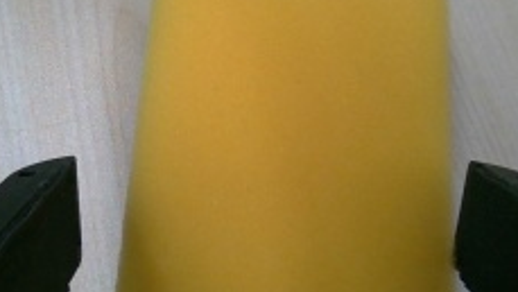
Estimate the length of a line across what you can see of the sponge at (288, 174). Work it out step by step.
Physical size ≈ 6.5 cm
Edges: (132, 174), (449, 174)
Size in the image = 449 - 132 = 317 px
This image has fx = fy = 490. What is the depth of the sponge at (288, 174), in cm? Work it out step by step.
Distance = focal length * physical size / size in the image = 490 * 6.5 / 317 = 10.0 cm
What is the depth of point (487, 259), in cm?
8.2
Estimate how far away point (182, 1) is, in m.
0.117
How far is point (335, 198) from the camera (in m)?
0.105
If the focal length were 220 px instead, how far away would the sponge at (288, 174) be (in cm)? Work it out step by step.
Distance = focal length * physical size / size in the image = 220 * 6.5 / 317 = 4.5 cm
